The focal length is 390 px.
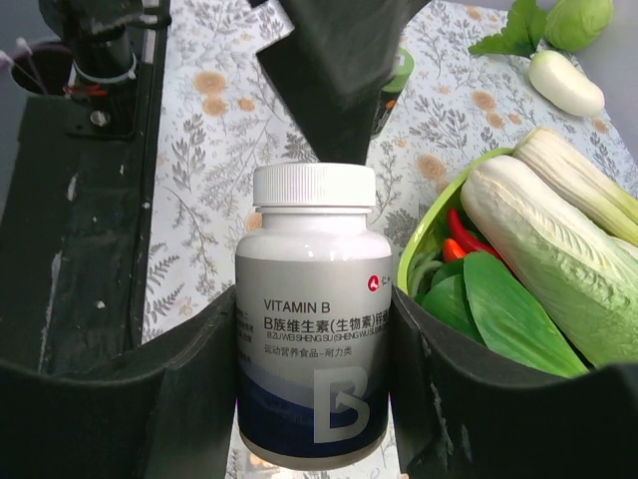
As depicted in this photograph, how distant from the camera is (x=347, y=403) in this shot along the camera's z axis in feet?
0.355

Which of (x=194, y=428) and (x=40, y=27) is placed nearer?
(x=194, y=428)

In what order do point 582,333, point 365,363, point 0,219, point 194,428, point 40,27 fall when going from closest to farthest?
point 194,428 < point 365,363 < point 582,333 < point 0,219 < point 40,27

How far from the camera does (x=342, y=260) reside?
10.5 cm

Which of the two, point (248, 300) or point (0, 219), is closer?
point (248, 300)

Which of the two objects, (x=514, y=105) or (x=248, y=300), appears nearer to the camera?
(x=248, y=300)

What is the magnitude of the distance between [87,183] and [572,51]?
0.808 metres

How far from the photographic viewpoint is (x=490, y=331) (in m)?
0.283

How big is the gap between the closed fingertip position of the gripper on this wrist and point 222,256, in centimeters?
26.3

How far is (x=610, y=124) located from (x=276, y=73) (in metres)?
0.698

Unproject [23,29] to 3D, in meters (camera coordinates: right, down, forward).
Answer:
(-0.358, -0.259, 0.469)

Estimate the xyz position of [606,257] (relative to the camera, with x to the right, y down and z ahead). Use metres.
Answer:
(0.222, 0.011, 0.300)

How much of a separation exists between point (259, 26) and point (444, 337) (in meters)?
0.588

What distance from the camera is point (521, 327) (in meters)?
0.287

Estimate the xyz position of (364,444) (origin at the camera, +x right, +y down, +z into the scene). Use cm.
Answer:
(1.3, 5.8, 11.3)

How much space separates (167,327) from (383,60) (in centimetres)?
33.3

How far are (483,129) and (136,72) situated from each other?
472 mm

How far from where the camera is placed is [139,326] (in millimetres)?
351

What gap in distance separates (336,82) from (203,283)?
12.95 inches

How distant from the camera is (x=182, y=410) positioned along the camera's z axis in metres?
0.078

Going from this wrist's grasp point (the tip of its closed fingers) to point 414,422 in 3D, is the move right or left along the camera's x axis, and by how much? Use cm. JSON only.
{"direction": "right", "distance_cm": 2.6}

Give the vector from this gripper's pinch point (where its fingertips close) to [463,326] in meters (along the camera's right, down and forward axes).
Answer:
(0.112, 0.045, 0.151)

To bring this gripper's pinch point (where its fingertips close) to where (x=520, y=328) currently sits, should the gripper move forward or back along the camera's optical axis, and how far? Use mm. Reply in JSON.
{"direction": "forward", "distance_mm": 137}

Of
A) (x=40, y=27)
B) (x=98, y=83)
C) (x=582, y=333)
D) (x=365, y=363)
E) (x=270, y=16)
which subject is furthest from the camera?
(x=270, y=16)

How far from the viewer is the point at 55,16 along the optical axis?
1.204ft

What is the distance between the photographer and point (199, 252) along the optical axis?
0.391 metres

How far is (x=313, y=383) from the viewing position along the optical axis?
0.347ft
